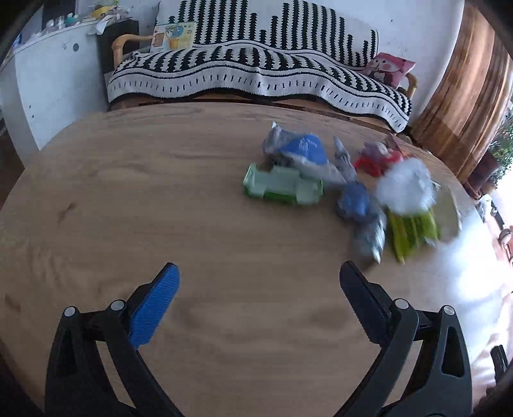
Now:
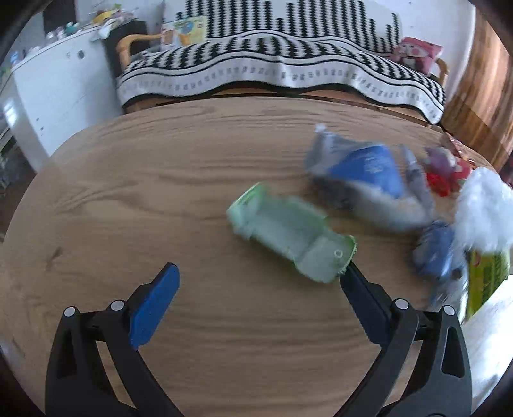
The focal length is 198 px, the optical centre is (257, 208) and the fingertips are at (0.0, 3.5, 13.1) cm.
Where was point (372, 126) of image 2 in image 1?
[320, 127]
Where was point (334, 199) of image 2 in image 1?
[284, 165]
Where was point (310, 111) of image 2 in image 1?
[275, 116]
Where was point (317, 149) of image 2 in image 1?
[271, 137]
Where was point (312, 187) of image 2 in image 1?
[268, 160]
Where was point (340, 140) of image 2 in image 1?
[284, 132]
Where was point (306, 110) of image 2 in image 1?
[273, 115]
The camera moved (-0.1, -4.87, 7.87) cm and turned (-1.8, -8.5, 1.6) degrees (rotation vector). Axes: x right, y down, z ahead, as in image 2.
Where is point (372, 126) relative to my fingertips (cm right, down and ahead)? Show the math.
Match in image 1: (320, 127)
Lens distortion: too large to triangulate
Depth by eye ≈ 22.8 cm
Right of the camera ≈ 16.3 cm
Down from the camera ≈ -11.6 cm
Offset = (right, down, depth) - fingertips = (16.3, -11.6, 22.8) - (0.0, 3.5, 13.1) = (16.3, -15.1, 9.7) cm
Between the fingers? no
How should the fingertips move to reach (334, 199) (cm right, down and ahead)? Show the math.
Match in image 1: (284, 165)
Lens distortion: small
Corrected for the turn = (284, 165) rotated by (1.8, 8.5, -1.6) degrees = (314, 156)
Parallax in y = 156 - 199 = -43 px
Pixels from centre = 156 - 208 = -52 px
Depth = (focal length · move down - pixels from centre · move ahead) / parallax = (198 · (-4.87) - (-52) · 7.87) / (-43) = (-964.26 - (-409.24)) / (-43) = -555.02 / (-43) = 12.9 cm
Right of the camera ≈ 5.4 cm
Down from the camera ≈ -0.6 cm
Offset = (right, down, depth) - fingertips = (5.4, -0.6, 12.9) - (0.0, 3.5, 13.1) = (5.4, -4.1, -0.2) cm
Between the fingers? no
